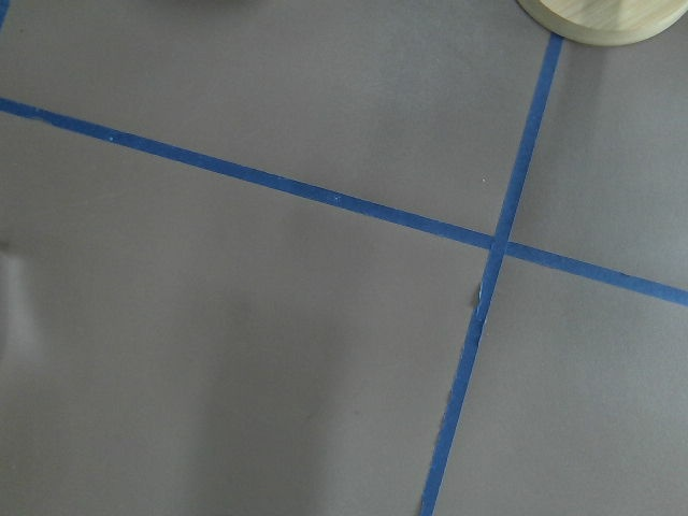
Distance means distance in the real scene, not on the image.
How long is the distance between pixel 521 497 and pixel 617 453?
7.2 centimetres

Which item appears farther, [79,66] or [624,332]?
[79,66]

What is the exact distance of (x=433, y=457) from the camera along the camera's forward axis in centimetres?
34.0

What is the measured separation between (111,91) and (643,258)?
1.308 feet

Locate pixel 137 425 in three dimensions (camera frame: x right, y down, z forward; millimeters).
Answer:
(-145, 118, 347)

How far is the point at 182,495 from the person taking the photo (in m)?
0.34

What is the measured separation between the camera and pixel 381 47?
0.36 metres

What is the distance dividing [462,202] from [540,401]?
0.15 meters

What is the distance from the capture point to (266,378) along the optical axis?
346 millimetres

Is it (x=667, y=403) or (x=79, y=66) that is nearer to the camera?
(x=667, y=403)

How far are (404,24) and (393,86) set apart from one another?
47 mm

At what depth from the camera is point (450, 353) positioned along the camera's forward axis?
1.129 feet

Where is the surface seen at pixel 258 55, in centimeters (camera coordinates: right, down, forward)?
(-6.3, -14.7, 36.3)

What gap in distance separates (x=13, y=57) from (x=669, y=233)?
0.49 m

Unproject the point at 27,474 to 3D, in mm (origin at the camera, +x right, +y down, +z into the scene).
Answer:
(-223, 153, 347)

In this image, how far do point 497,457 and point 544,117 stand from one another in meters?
0.24

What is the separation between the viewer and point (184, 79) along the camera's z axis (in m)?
0.36

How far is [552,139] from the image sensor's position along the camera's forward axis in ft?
1.16

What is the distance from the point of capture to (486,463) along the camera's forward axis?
0.34m

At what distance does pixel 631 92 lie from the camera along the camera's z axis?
35.4 centimetres
